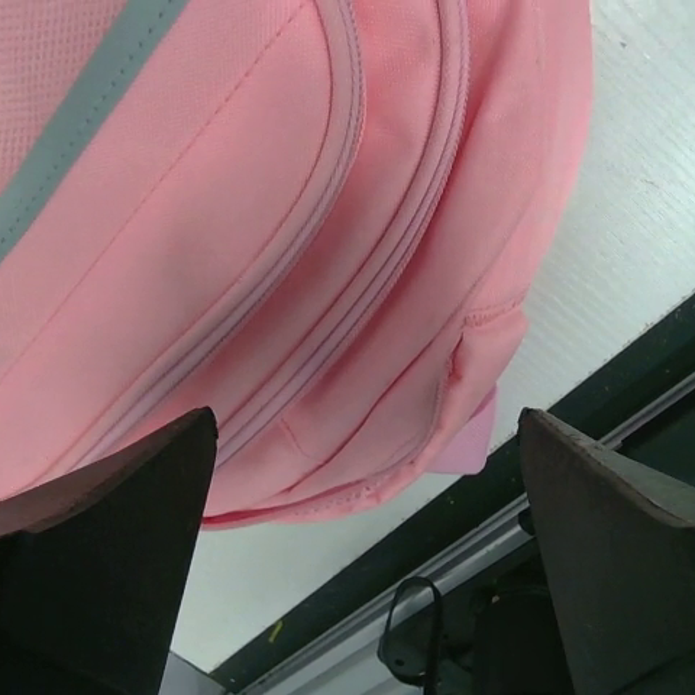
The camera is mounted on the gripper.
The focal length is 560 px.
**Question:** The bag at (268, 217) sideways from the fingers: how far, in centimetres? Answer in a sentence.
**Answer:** The left/right displacement of the bag at (268, 217) relative to the tool tip is 2.3 centimetres left.

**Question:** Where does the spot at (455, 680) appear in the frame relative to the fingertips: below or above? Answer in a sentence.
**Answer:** The spot at (455, 680) appears below the fingertips in the frame.

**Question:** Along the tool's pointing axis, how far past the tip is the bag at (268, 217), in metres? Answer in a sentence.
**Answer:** Along the tool axis, the bag at (268, 217) sits beyond the tool tip by 0.030 metres.

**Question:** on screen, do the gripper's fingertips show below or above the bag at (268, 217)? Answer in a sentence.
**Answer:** The gripper's fingertips appear below the bag at (268, 217) in the shot.

